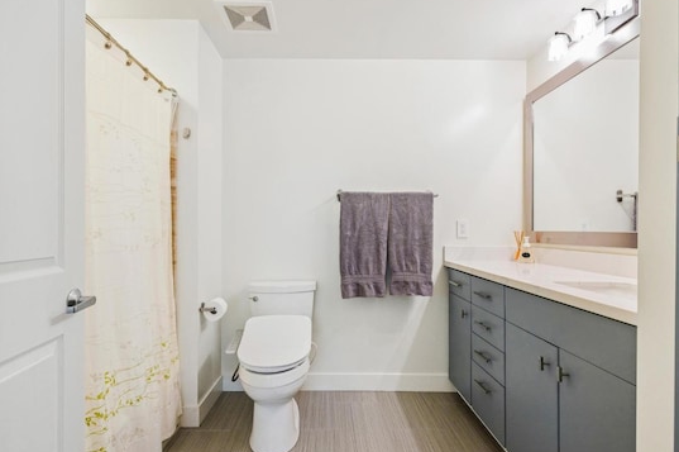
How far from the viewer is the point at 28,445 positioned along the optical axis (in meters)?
0.70

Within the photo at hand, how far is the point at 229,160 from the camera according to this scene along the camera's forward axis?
224 cm

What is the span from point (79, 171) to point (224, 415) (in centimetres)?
164

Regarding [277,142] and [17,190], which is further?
[277,142]

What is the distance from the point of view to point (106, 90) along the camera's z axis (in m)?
1.25

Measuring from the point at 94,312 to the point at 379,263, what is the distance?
4.87ft

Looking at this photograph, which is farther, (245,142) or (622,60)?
(245,142)

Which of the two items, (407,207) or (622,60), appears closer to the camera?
(622,60)

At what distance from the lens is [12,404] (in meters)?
0.66

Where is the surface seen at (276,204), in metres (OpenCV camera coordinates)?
(-0.43, -0.14, 2.26)

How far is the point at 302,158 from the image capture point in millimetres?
2265

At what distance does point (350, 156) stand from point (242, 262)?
1.02 meters

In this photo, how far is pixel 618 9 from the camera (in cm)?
154

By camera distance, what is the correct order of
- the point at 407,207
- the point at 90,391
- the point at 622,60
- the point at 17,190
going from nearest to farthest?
the point at 17,190 → the point at 90,391 → the point at 622,60 → the point at 407,207

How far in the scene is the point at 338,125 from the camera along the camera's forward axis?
2.28 meters

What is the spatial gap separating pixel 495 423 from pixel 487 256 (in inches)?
41.0

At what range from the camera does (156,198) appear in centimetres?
158

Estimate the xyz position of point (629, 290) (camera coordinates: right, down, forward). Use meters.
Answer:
(1.19, 0.27, 1.41)

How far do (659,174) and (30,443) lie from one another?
1.50 m

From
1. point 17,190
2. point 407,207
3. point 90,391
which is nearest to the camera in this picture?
point 17,190

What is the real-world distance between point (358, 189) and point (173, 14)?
4.68 feet

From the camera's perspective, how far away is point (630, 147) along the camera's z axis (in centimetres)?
157

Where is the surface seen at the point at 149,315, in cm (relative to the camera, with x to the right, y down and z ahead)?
(-85, 40, 148)
